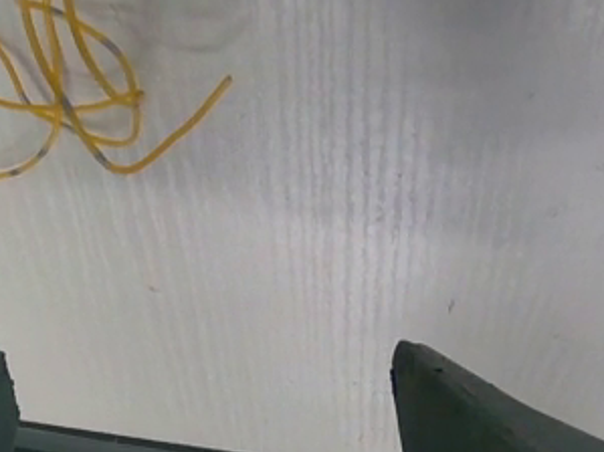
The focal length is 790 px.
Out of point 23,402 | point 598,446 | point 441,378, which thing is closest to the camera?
point 598,446

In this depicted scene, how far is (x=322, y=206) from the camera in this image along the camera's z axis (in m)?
0.187

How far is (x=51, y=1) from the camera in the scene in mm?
158

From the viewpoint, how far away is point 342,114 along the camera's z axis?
0.553 feet

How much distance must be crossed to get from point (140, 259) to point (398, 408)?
89 mm

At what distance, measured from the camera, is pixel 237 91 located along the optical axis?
168 millimetres

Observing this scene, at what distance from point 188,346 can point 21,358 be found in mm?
63

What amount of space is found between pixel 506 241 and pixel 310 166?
0.159 ft

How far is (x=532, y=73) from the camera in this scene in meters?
0.157

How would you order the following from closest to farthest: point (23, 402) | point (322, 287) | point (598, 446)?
point (598, 446), point (322, 287), point (23, 402)

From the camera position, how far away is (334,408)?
0.244m

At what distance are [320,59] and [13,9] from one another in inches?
2.54

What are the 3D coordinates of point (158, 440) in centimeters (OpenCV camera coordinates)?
(-5.2, 7.8, 27.6)

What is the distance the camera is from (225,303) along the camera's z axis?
0.710 ft

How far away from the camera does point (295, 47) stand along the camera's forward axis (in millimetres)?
159

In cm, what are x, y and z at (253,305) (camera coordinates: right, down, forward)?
(-1.4, 2.2, 21.5)

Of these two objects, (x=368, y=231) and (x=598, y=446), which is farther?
(x=368, y=231)

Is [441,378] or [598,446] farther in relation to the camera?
[441,378]

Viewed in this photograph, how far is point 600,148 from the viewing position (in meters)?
0.166

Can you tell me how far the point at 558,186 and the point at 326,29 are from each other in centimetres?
6.1

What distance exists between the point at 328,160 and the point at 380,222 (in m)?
0.022

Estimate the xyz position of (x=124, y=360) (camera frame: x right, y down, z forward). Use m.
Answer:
(-0.056, 0.042, 0.242)
